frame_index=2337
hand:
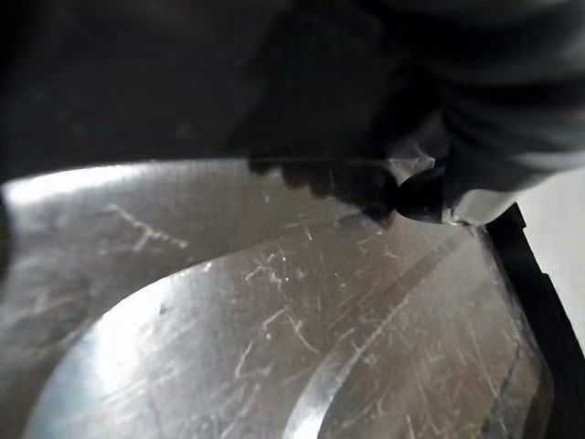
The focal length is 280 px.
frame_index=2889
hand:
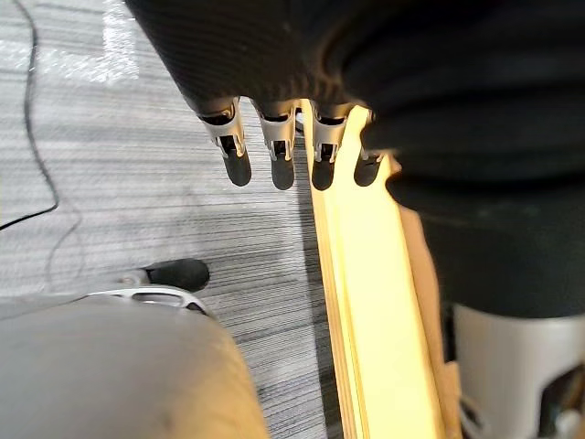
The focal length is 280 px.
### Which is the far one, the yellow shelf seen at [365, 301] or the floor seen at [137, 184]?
the floor

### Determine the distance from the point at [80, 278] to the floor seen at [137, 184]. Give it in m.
0.198 m

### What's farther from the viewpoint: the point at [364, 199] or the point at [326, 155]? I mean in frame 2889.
the point at [364, 199]

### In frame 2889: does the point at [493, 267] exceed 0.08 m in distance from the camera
nope

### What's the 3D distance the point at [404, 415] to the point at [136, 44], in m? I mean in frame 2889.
0.890 m

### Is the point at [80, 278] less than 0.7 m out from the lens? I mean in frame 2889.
yep

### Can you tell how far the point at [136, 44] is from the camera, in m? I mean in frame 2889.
0.594 m

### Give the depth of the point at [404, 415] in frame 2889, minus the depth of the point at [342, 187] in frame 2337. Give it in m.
0.358 m

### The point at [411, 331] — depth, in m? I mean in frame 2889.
0.492 m

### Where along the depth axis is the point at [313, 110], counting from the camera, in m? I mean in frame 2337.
0.082 m

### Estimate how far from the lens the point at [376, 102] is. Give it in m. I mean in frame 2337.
0.087 m

